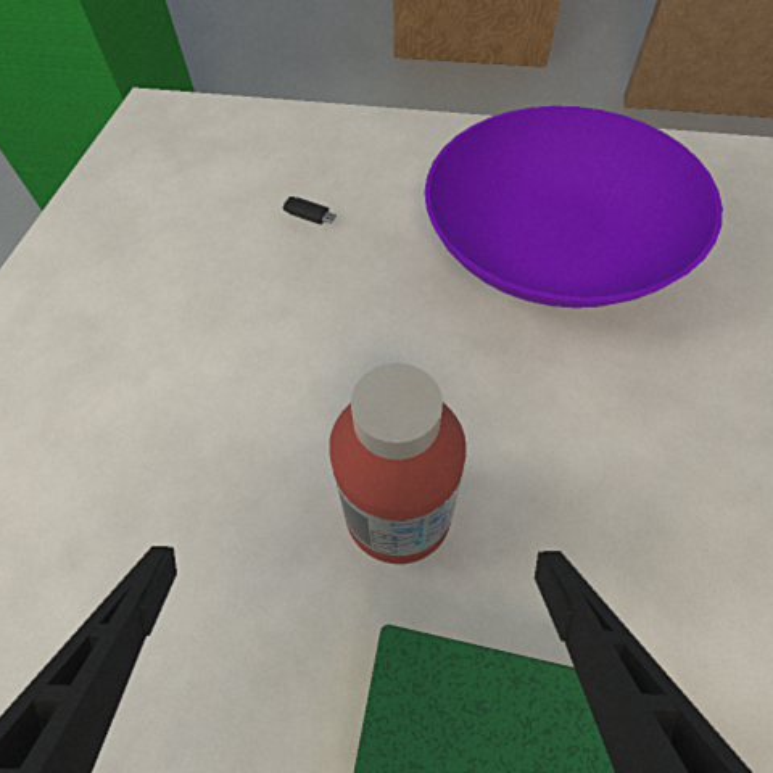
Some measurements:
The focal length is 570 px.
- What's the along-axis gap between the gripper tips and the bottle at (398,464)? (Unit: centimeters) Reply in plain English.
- The axial distance from the jaws to the bottle at (398,464) is 6.5 cm.
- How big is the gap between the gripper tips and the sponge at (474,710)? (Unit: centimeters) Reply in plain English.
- Right now, the sponge at (474,710) is 11.4 cm from the gripper tips.
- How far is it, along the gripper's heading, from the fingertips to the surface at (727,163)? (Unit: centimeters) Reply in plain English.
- The approach-axis offset between the TCP and the surface at (727,163) is 31.2 cm.
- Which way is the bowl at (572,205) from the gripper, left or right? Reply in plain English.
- To bring the tool in line with the bowl at (572,205), nudge it right.
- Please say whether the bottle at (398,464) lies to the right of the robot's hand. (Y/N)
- Y
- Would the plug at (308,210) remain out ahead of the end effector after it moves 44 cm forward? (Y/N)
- N
